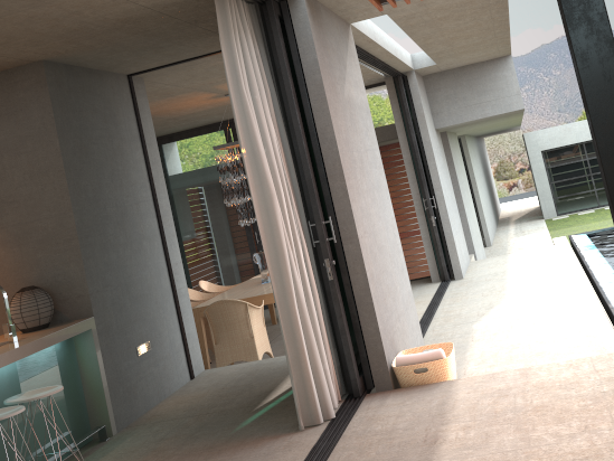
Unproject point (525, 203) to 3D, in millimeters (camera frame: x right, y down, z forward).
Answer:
(9183, -1206, 42375)

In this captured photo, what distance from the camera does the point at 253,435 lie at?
672 centimetres

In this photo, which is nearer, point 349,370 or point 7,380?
point 7,380

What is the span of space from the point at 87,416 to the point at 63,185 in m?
1.77

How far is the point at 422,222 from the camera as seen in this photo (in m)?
15.4

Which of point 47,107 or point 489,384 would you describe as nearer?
point 489,384

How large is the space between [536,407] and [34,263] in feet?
13.1

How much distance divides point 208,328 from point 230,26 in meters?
6.49

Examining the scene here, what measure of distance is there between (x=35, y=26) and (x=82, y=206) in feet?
6.11

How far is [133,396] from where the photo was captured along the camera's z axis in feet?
26.8

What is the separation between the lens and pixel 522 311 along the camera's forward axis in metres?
11.2

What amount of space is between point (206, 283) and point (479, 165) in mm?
17770

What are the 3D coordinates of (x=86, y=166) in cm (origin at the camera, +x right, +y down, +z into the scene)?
(-182, -53, 809)

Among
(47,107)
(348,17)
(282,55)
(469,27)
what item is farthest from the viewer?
(469,27)

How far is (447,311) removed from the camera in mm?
12430

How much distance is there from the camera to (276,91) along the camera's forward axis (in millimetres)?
7272

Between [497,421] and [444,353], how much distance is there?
1.94 metres

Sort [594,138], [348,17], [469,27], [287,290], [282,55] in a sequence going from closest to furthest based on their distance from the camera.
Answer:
[594,138], [287,290], [282,55], [348,17], [469,27]

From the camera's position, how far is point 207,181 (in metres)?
16.9

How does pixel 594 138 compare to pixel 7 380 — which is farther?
pixel 7 380

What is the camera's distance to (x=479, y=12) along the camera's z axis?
10.5 meters

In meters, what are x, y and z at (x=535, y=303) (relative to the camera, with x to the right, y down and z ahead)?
(2.59, 0.81, 11.59)

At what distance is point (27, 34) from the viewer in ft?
21.6
